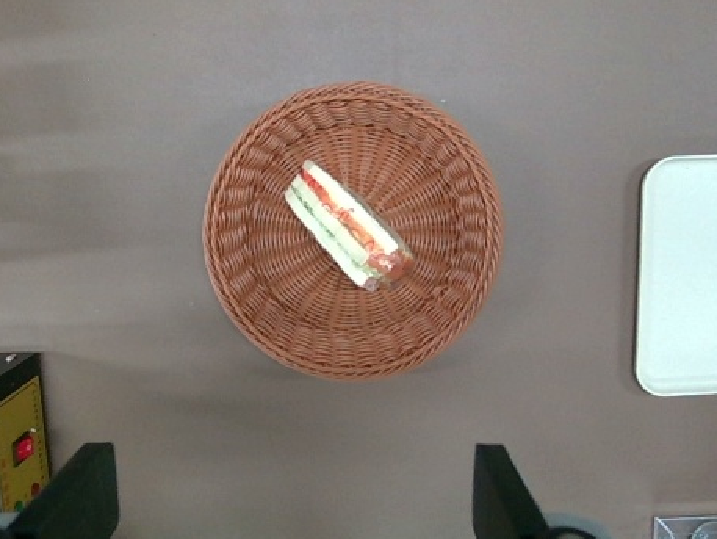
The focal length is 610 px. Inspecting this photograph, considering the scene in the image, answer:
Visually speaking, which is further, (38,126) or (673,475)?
(673,475)

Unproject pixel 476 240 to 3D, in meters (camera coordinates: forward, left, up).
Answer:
(0.581, -0.112, 0.028)

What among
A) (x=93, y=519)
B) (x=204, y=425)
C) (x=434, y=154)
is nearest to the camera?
(x=93, y=519)

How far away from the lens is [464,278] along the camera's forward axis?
0.59 meters

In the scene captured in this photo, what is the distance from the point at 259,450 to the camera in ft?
2.16

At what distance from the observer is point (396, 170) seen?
59.9 cm

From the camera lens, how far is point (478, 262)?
0.58 meters

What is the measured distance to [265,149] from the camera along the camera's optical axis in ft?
1.85

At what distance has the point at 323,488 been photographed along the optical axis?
0.67 metres

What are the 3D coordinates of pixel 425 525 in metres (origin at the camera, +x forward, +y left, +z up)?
(0.680, -0.074, -0.284)

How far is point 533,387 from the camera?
66.0 centimetres

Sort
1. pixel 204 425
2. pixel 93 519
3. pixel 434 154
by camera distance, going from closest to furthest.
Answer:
pixel 93 519 < pixel 434 154 < pixel 204 425

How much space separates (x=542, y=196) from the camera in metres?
0.62

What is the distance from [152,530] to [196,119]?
44.8 centimetres

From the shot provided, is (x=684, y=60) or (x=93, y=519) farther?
(x=684, y=60)

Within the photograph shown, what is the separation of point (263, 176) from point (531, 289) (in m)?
0.30

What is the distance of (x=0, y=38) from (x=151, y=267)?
0.26 m

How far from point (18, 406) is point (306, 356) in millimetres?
286

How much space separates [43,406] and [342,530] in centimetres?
35.0

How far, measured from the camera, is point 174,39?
0.58 metres

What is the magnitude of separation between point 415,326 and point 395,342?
0.03m

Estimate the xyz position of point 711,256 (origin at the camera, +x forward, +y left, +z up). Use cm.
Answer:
(63.8, -36.8, 1.4)
